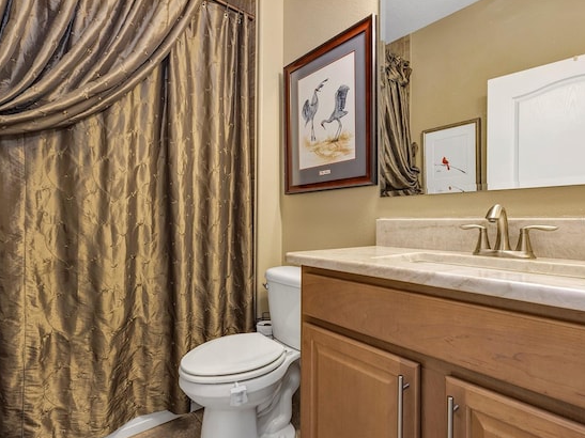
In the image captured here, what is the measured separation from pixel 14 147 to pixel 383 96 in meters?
1.44

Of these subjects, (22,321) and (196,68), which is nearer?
(22,321)

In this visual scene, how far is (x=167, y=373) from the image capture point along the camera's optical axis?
1507 mm

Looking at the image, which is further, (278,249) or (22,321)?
(278,249)

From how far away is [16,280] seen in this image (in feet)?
3.80

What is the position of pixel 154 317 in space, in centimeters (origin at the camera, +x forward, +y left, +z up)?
(147, 63, -45)

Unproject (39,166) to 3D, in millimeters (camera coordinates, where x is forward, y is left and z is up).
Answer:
(1214, 965, 201)

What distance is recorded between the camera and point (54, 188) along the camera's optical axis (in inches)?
48.8

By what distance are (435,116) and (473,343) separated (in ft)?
2.96

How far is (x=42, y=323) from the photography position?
1210 mm

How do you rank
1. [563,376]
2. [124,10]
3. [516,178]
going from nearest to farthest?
[563,376] < [516,178] < [124,10]

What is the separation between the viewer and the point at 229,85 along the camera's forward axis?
5.58 ft

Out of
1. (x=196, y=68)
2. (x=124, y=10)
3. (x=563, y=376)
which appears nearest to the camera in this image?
(x=563, y=376)

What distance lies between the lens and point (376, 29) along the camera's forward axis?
1.45 m

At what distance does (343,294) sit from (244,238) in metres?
0.93

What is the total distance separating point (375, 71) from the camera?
1.44 meters

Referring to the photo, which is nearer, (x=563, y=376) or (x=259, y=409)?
(x=563, y=376)

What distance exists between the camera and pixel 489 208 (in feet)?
3.69

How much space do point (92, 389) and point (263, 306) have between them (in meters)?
0.88

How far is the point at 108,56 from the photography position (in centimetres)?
128

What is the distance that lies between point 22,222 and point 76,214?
174 mm

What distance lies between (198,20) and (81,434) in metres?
1.88

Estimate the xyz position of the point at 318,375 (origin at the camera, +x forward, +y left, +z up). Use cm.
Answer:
(98, -7, -46)
